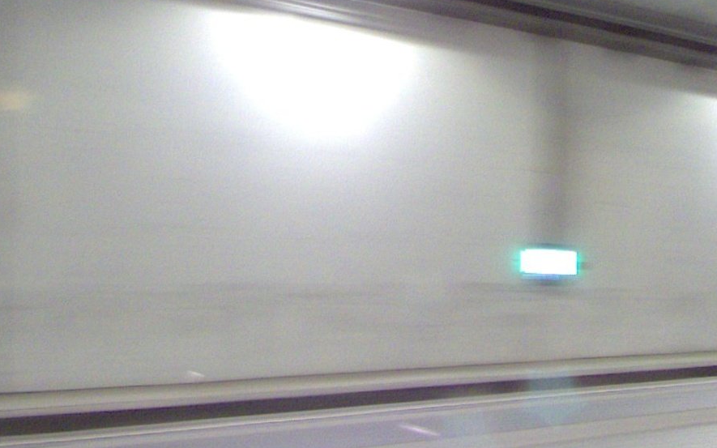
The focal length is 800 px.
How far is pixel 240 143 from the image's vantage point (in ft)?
29.8

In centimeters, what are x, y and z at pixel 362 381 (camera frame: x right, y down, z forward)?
(4, 157, 823)

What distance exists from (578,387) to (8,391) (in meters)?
5.83

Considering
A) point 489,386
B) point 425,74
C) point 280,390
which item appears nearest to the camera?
point 280,390

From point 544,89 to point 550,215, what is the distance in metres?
1.69

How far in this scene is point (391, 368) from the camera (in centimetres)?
899

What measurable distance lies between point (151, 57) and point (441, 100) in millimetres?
3652

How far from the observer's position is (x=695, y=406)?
297 inches

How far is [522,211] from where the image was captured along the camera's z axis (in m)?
10.9

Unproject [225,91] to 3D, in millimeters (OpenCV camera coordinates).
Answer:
(-1459, -1405, 9024)

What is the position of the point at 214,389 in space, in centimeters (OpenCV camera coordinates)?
(-136, 152, 763)

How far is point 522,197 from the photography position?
10.9 m

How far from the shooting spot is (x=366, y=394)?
26.3 ft

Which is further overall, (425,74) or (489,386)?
(425,74)

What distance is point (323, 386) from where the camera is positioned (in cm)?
800

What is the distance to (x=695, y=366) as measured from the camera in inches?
404

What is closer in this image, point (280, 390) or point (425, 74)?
point (280, 390)

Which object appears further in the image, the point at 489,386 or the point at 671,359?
the point at 671,359

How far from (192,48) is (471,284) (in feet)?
14.8

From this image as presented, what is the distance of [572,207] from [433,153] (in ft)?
8.04

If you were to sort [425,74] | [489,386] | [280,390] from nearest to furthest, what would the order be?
[280,390] < [489,386] < [425,74]

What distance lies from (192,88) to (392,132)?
8.26 ft

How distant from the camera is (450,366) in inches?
367
